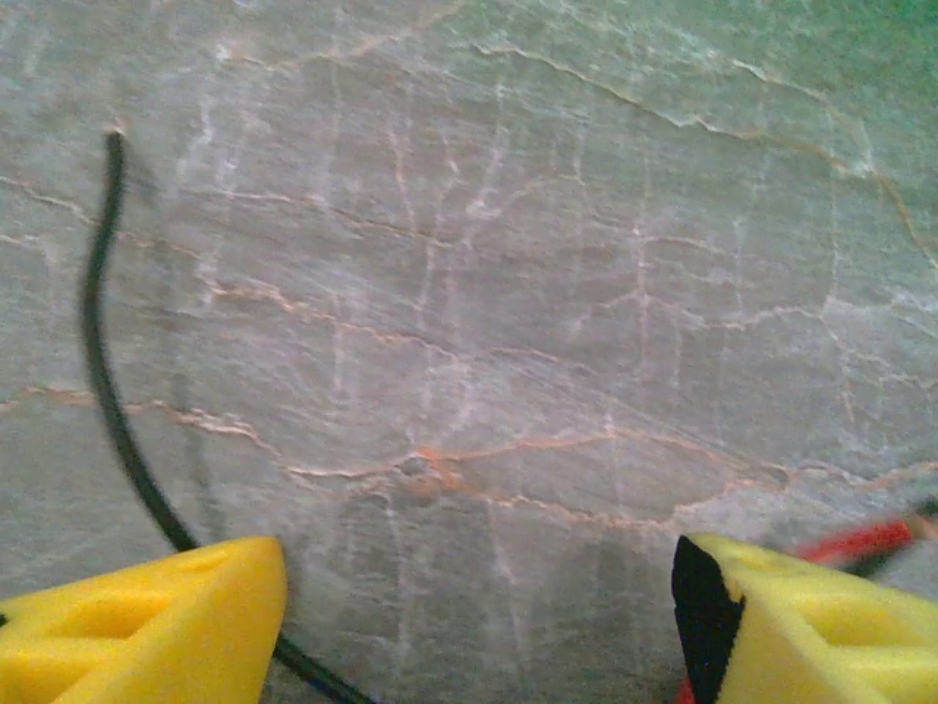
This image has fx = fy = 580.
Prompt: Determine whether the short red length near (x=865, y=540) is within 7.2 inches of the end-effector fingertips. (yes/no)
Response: Yes

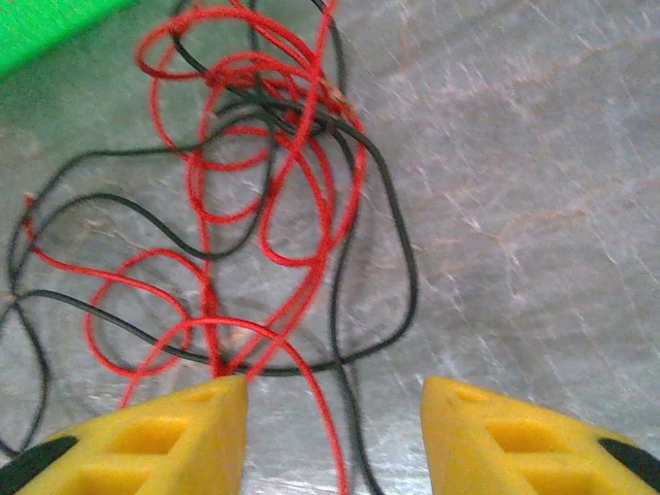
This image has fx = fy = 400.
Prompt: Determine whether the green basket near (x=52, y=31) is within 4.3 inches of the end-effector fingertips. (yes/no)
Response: No

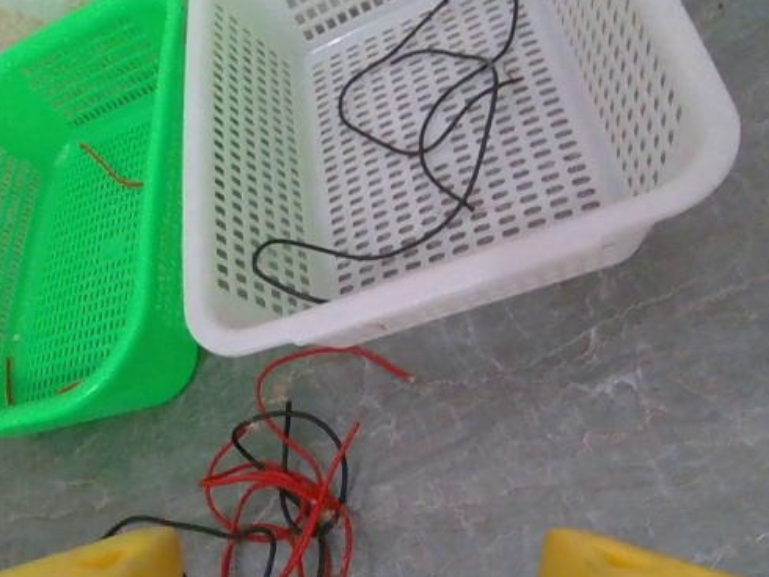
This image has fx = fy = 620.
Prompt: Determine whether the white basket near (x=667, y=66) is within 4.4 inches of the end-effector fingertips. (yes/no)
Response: No

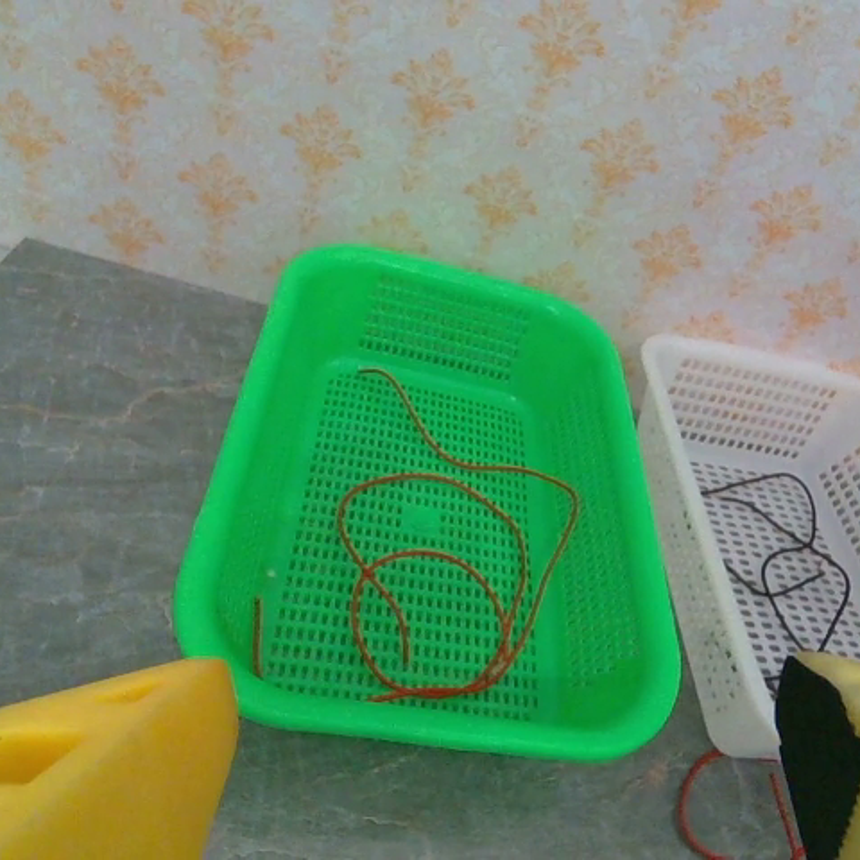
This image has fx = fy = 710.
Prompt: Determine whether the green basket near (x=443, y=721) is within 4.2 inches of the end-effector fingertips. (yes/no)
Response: No

